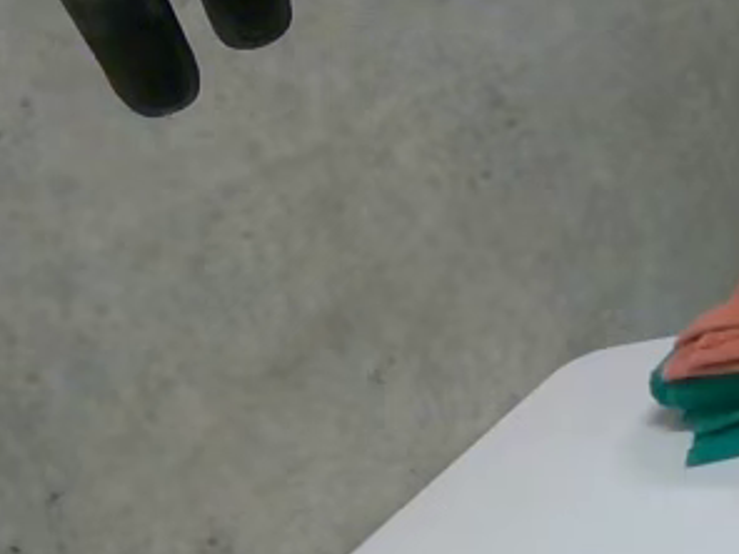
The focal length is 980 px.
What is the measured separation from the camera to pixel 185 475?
72.5 cm

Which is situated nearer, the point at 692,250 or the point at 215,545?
the point at 215,545

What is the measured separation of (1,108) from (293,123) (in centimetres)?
23.1

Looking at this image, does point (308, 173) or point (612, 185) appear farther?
point (612, 185)

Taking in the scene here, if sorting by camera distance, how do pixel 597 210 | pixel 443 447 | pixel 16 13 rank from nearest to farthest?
pixel 16 13 < pixel 443 447 < pixel 597 210

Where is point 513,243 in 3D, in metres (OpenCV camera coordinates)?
(0.146, -0.034, 0.986)

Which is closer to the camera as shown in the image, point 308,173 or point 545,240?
point 308,173

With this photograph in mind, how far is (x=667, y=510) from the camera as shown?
23.25 inches

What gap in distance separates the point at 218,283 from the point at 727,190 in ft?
2.62

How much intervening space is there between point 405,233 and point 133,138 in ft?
0.84

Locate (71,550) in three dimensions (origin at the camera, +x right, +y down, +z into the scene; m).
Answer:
(-0.190, 0.178, 0.665)

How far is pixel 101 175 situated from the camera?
73.0cm

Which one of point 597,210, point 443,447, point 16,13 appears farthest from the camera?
point 597,210

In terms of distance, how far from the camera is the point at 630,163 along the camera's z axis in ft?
3.76

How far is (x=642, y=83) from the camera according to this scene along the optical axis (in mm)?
1191

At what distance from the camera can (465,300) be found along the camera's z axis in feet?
3.05

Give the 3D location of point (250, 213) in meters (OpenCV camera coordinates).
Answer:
(-0.090, -0.049, 0.800)

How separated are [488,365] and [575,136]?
1.018 feet

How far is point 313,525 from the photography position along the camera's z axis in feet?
2.56

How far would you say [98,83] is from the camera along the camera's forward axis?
74.2 cm

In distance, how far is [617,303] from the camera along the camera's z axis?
42.60 inches

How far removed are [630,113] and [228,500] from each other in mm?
697

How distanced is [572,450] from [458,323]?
197 mm
